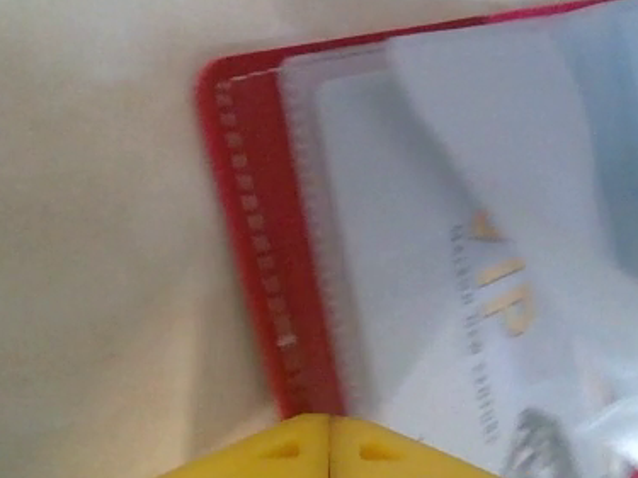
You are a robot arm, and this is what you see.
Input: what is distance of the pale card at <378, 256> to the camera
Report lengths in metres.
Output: about 0.105 metres
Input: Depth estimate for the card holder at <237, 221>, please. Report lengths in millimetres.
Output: about 94 millimetres
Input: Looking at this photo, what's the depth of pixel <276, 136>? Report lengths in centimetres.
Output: about 9.6 centimetres
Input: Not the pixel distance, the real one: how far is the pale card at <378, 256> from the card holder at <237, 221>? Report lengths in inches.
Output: about 0.9 inches
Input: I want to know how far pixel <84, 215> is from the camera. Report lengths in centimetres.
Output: about 8.4 centimetres
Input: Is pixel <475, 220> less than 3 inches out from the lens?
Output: no
